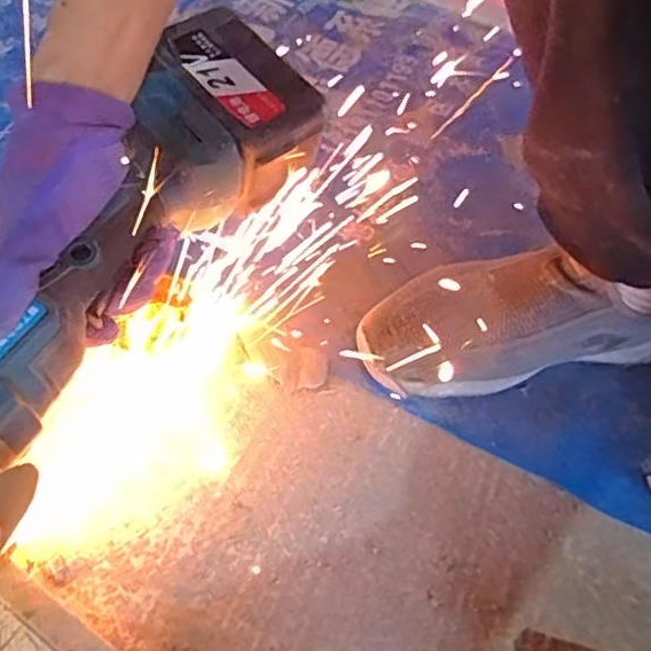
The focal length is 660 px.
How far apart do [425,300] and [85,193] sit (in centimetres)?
27.0

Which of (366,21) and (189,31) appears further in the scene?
(366,21)

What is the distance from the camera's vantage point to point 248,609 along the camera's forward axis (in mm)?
382

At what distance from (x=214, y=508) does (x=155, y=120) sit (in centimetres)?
23.8

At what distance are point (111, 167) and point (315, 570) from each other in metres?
0.264

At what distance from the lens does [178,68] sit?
0.384 metres

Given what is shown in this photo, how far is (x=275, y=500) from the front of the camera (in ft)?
1.398

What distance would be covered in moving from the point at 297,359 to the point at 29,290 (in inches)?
9.20

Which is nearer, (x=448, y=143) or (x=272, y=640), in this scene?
(x=272, y=640)

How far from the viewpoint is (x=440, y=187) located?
2.165 ft

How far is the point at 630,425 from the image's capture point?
525 millimetres

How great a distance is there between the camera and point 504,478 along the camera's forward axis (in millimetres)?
472

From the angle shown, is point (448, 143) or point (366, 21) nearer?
point (448, 143)

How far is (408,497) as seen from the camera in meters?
0.447

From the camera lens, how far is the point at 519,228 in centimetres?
62.7

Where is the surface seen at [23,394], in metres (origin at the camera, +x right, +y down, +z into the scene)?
(-0.140, 0.032, 0.291)

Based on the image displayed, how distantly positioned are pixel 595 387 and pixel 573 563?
0.147 metres

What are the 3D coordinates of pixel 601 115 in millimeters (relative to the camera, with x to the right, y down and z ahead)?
(108, -85, 279)

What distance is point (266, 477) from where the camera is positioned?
435mm

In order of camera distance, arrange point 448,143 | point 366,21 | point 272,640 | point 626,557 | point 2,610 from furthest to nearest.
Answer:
point 366,21, point 448,143, point 626,557, point 272,640, point 2,610

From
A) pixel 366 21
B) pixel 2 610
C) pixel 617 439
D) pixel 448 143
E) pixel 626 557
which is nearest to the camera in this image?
pixel 2 610

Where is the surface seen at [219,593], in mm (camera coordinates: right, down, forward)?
(-63, 155, 383)

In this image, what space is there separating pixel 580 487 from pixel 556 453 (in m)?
0.027
